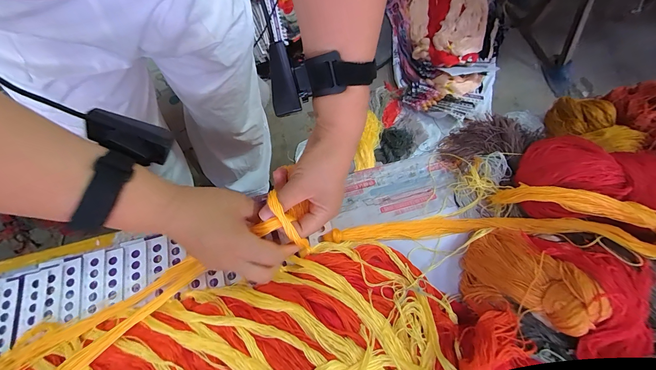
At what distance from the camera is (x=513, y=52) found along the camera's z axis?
1136 millimetres

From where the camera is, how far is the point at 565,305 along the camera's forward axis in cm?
25.1

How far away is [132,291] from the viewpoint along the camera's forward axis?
34.1cm

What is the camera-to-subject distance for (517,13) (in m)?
1.175

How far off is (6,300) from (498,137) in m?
0.642

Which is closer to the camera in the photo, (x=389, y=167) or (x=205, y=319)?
(x=205, y=319)

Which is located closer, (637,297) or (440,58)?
(637,297)

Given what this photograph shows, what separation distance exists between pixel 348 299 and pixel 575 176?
10.64 inches

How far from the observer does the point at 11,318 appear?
33.3 centimetres

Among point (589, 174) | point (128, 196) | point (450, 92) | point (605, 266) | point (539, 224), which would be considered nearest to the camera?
point (128, 196)

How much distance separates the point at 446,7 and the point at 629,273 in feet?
3.920

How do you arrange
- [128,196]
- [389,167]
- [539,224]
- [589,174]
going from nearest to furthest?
[128,196] < [589,174] < [539,224] < [389,167]

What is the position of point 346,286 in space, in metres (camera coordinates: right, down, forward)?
(0.020, 0.111, 0.312)

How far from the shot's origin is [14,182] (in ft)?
0.667

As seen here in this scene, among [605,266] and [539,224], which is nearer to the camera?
[605,266]

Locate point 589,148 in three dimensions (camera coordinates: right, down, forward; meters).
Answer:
(0.281, -0.039, 0.306)

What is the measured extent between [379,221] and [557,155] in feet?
0.702

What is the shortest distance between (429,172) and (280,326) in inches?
10.71

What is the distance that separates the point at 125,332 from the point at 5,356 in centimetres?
14.0

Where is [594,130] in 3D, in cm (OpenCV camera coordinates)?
(32.3, -6.5, 34.6)

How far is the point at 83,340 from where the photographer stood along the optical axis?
1.005 feet

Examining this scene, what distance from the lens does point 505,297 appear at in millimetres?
291

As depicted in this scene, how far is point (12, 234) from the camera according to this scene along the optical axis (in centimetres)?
102.9
